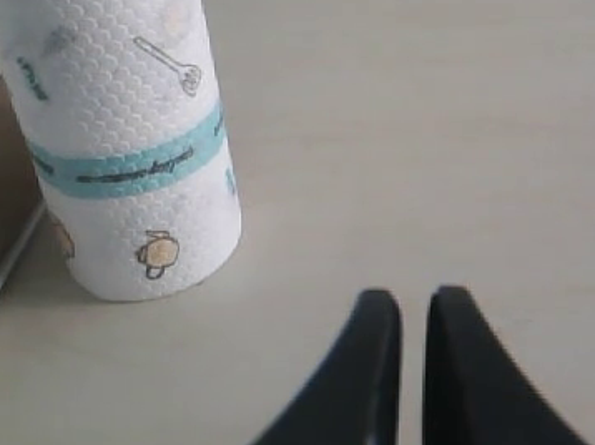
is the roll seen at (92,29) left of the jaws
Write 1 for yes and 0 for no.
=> 1
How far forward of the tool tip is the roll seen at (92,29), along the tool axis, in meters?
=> 0.195
